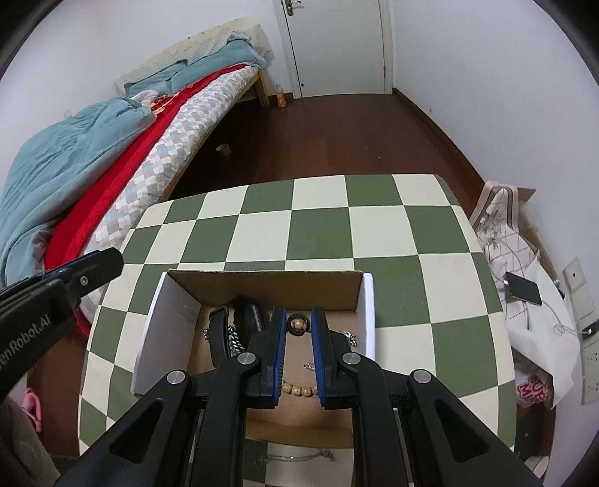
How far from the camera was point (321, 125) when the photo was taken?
138.9 cm

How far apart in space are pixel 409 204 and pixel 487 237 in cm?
42.4

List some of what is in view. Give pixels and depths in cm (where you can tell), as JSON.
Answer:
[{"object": "silver chain", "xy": [234, 343]}, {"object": "wooden bead bracelet", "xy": [297, 391]}, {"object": "green-and-cream checked table", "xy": [374, 232], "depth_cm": 26.7}]

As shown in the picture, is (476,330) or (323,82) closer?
(476,330)

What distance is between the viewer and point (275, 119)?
1.574 m

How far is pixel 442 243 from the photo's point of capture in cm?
24.1

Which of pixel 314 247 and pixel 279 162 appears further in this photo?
pixel 279 162

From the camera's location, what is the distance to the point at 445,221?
259 mm

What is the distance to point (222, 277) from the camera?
0.186 meters

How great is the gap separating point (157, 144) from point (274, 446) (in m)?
0.761

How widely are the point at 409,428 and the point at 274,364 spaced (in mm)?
49

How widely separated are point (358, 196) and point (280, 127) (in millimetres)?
1444

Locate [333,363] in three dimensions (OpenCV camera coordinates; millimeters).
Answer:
(12, 37, 72)

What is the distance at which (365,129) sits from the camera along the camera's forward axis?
4.240 ft

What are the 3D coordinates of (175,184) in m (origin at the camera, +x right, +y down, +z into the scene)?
(-0.361, -0.207, 0.588)

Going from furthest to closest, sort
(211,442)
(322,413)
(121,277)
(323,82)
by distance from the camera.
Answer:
(323,82) > (121,277) > (322,413) > (211,442)

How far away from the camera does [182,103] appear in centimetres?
75.7

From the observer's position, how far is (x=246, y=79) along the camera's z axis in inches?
44.28
